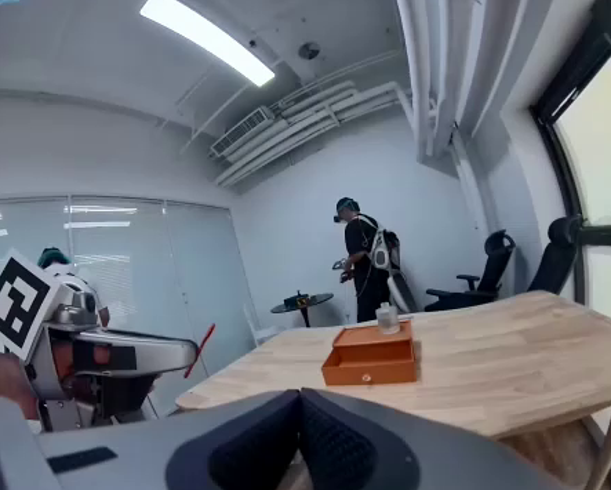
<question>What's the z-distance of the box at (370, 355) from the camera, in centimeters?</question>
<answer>Maybe 55.0 centimeters.</answer>
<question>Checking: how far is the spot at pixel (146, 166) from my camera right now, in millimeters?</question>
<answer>About 2169 millimeters.</answer>
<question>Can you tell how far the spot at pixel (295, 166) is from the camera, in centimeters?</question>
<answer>That's 292.2 centimeters.</answer>
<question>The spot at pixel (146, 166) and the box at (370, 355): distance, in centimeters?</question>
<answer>My estimate is 297.6 centimeters.</answer>
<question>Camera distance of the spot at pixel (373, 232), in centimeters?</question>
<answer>186.0 centimeters from the camera.</answer>
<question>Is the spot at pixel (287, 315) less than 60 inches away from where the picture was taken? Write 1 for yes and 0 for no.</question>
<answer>0</answer>
